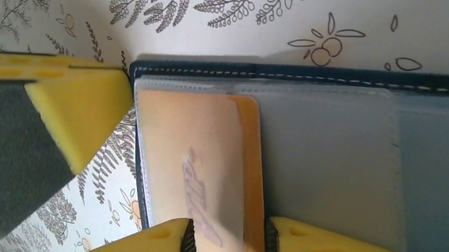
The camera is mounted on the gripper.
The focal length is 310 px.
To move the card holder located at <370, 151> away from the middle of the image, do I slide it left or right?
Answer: right
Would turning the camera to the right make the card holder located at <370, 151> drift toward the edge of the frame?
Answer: no
